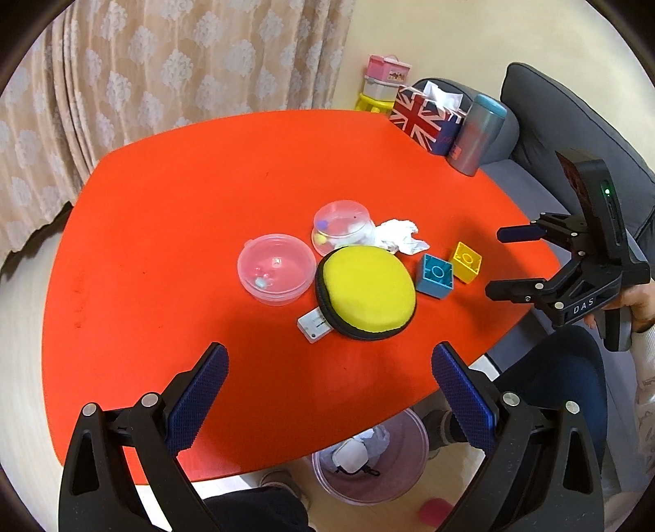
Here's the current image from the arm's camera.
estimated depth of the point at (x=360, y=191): 299 mm.
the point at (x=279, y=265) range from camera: 206 mm.
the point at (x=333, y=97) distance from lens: 1230 mm.
